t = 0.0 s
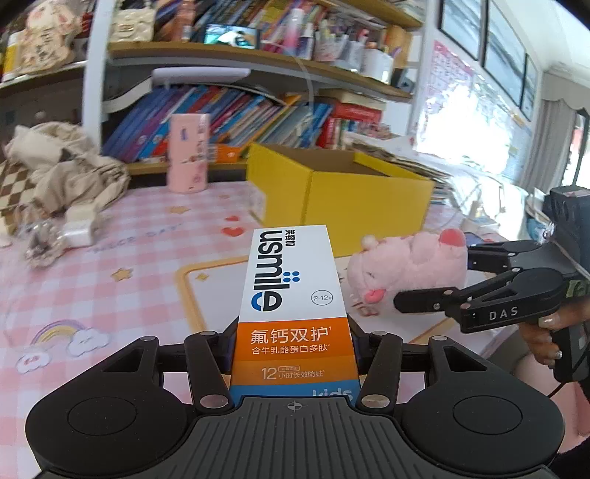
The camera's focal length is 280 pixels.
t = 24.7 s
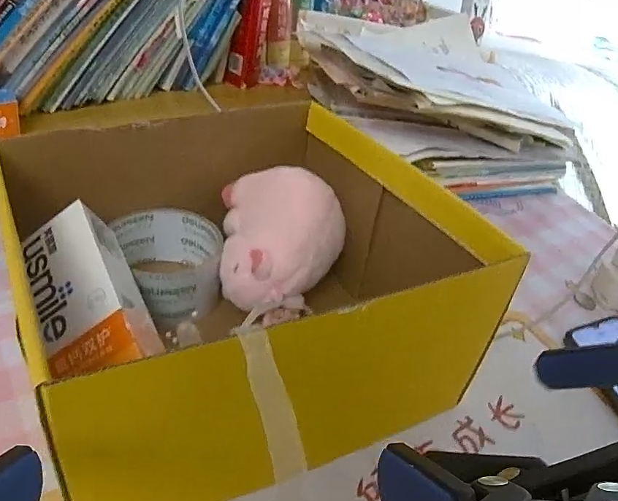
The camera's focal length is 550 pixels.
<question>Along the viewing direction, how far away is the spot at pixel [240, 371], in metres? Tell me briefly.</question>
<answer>Close to 0.191 meters.</answer>
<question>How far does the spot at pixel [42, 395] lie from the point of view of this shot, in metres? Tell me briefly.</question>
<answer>0.150 meters from the camera.</answer>
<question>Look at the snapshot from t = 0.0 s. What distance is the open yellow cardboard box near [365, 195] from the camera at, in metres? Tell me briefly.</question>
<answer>The camera is 0.340 meters from the open yellow cardboard box near [365, 195].</answer>
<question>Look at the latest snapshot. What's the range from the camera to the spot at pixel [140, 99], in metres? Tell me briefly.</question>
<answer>0.598 meters from the camera.</answer>
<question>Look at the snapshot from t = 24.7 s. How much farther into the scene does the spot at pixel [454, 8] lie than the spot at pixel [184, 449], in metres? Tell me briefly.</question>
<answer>Looks like 0.541 meters.</answer>
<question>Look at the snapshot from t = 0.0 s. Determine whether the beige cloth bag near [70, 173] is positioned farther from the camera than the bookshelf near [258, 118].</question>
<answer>No.</answer>
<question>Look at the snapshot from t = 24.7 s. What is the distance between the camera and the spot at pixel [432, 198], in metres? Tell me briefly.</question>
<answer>Around 0.322 meters.</answer>
